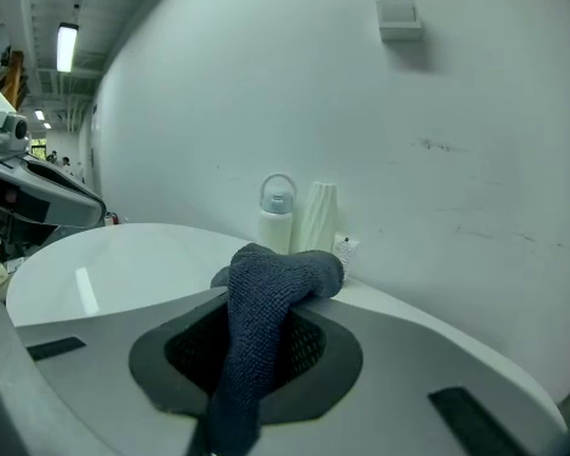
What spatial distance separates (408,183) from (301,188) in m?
0.232

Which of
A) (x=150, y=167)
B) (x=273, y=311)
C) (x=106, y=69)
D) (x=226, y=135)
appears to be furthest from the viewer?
(x=106, y=69)

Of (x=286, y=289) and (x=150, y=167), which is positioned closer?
(x=286, y=289)

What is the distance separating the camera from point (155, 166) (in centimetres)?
77.0

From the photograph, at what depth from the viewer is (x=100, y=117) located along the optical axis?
4.400 feet

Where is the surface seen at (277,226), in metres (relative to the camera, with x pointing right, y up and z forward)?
(-0.018, 0.004, 0.423)

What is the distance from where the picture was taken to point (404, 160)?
12.74 inches

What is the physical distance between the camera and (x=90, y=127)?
5.621 feet

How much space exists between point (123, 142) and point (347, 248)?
5.379 ft

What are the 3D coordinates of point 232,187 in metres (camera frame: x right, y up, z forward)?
(-0.165, 0.127, 0.548)

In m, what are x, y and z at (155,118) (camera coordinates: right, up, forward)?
(-0.658, 0.561, 0.692)

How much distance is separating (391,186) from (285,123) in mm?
284

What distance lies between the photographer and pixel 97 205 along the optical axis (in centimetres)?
11.3

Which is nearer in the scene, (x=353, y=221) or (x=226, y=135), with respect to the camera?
(x=353, y=221)

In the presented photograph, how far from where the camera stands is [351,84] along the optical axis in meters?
0.320

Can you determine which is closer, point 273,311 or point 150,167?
point 273,311

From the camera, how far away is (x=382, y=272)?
0.397 meters

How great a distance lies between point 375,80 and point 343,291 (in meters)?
0.444

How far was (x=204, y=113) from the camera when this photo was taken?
20.90 inches

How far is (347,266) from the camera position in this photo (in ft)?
1.224

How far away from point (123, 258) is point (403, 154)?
0.668m

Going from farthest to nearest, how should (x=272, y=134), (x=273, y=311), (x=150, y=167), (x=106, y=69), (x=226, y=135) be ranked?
(x=106, y=69) → (x=150, y=167) → (x=226, y=135) → (x=272, y=134) → (x=273, y=311)

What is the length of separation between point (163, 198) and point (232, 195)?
50.2 centimetres
